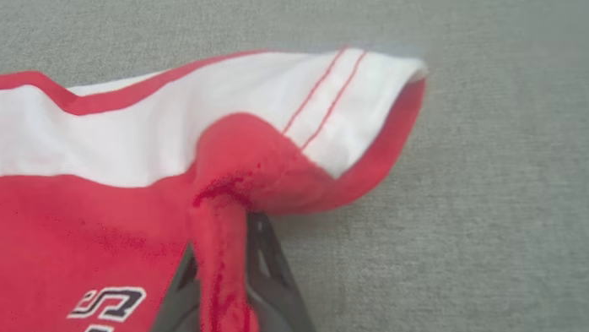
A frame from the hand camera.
**Tell me the distance between the camera and point (411, 220). Measure in millimetres.**
138 mm

**What's the camera depth reading for point (429, 251) in millimetres?**
133 mm

**how far point (580, 2) from point (144, 55)
Measure in millimetres.**
185 mm

**For the log: distance between point (184, 43) and point (411, 220) in millimetres?**
129 mm

**Estimate how far from the lens point (580, 2) is. Measure in millimetres.**
187 mm

